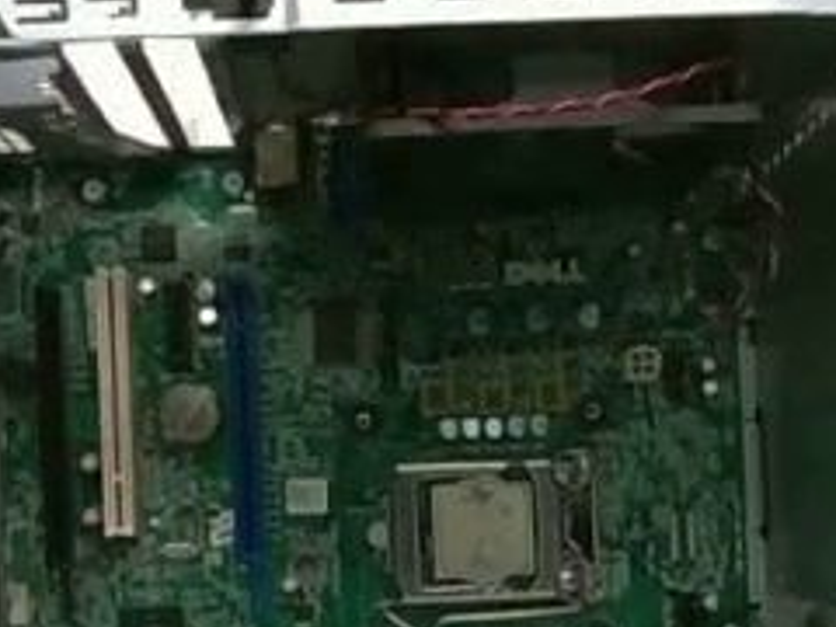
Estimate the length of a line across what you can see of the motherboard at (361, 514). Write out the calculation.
Physical size ~ 24.4 cm
Opposite edges: (0, 526), (742, 502)
Size in the image = sqrt((742 - 0)**2 + (526 - 502)**2) = 742 px
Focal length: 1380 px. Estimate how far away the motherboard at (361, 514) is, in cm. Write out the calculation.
Distance = focal length * physical size / size in the image = 1380 * 24.4 / 742 = 45.4 cm
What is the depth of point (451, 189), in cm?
38.4
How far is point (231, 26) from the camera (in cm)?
29.6
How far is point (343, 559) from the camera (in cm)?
45.3
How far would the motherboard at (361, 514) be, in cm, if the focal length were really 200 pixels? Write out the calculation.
Distance = focal length * physical size / size in the image = 200 * 24.4 / 742 = 6.6 cm
